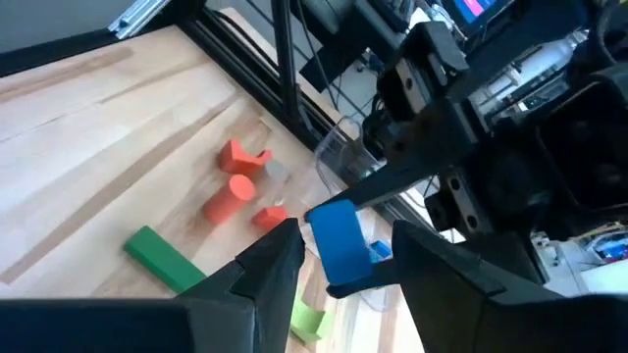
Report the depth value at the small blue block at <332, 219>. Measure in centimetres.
10.7
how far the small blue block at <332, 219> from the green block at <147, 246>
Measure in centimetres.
23.3
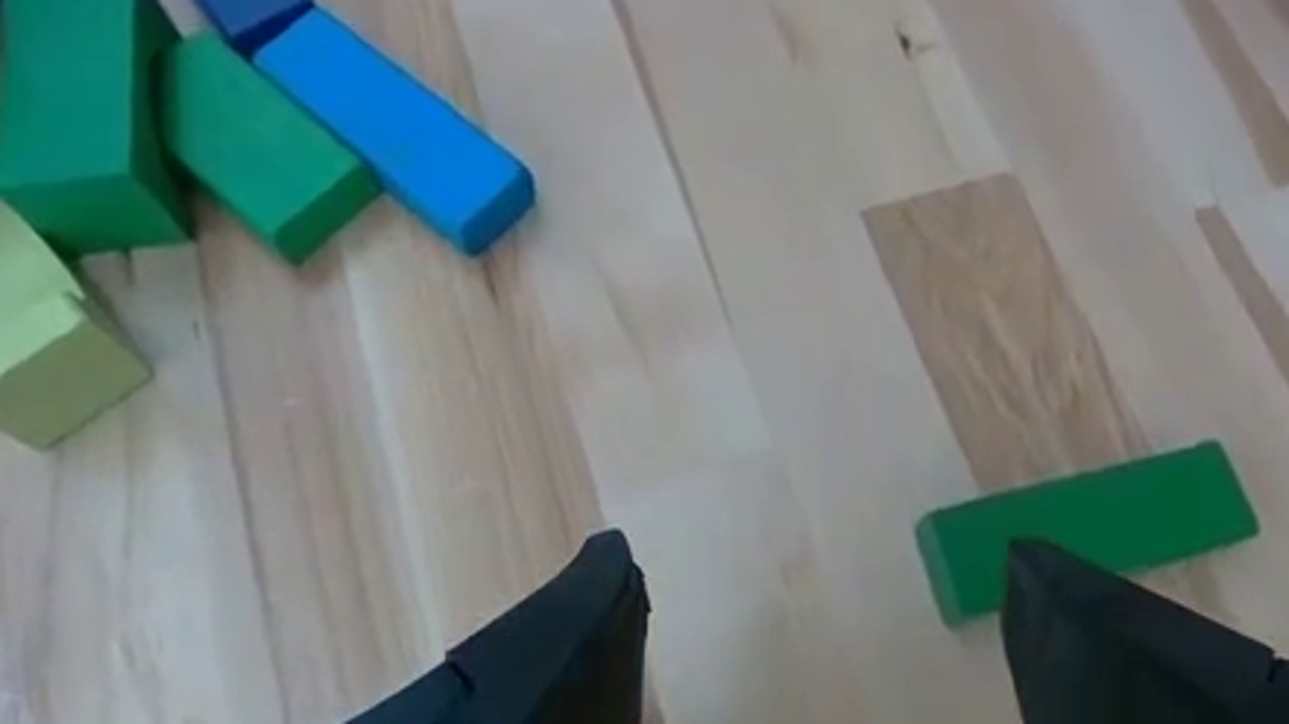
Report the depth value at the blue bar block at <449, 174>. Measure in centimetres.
23.2
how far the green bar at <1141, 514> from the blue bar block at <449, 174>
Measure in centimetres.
18.2
